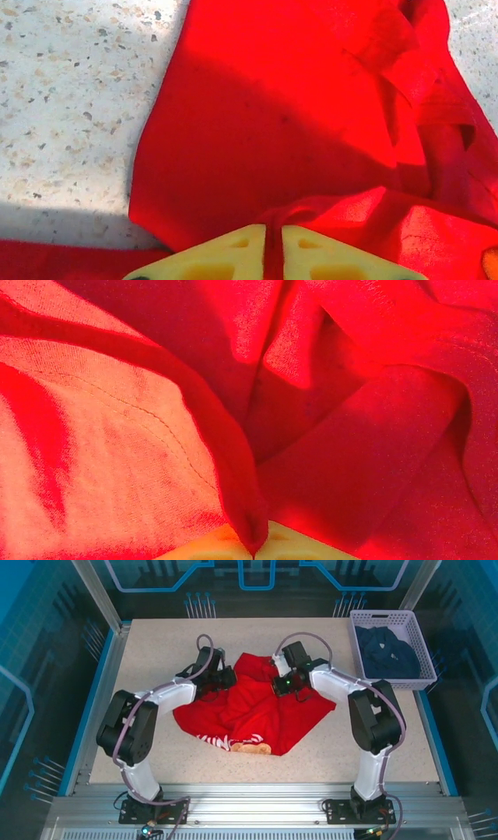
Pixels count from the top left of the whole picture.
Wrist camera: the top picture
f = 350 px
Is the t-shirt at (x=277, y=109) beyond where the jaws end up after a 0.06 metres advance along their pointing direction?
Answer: yes
